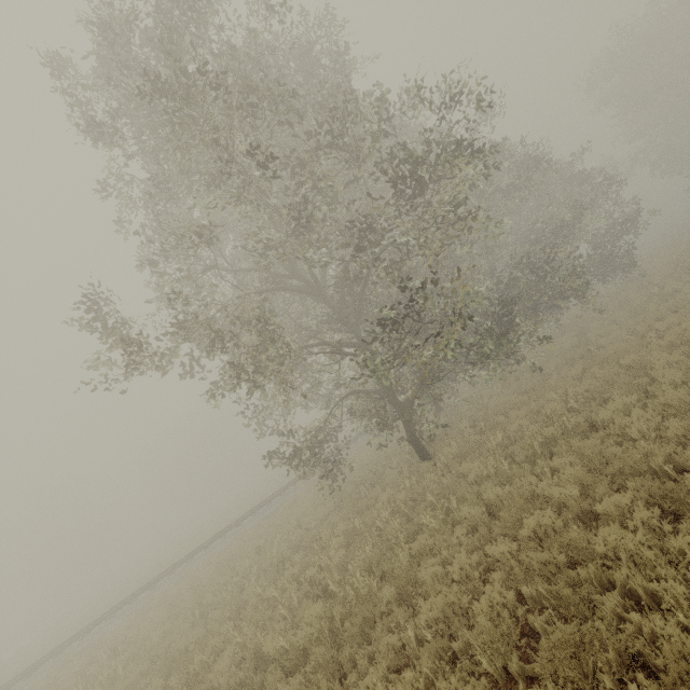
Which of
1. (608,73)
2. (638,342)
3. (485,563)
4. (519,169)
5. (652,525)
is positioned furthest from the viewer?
(608,73)

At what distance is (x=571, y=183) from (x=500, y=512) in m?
21.5

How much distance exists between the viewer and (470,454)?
11.4 m

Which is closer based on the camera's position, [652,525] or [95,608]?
[652,525]

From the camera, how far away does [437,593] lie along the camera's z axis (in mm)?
5953

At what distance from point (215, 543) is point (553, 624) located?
71.4ft

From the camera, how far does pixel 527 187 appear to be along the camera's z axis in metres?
17.5

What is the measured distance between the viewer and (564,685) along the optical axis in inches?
154

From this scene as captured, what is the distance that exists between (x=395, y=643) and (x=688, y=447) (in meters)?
5.88

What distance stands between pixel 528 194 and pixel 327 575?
60.2ft

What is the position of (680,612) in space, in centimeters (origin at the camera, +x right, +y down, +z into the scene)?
(350, 279, 359)

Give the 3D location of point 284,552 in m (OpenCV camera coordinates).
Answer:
(-2.31, 7.86, 13.07)

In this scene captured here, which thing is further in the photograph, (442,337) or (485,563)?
(442,337)

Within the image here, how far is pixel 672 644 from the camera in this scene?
324 centimetres

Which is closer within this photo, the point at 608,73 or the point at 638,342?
the point at 638,342

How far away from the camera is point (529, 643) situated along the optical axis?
4609 mm

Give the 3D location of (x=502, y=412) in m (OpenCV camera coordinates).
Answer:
(6.07, 2.59, 13.25)

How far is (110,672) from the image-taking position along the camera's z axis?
1093cm

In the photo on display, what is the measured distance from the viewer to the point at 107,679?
11234mm

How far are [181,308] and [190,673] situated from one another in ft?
29.6

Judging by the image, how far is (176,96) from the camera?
7.42 m

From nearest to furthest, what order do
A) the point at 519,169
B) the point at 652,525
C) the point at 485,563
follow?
1. the point at 652,525
2. the point at 485,563
3. the point at 519,169
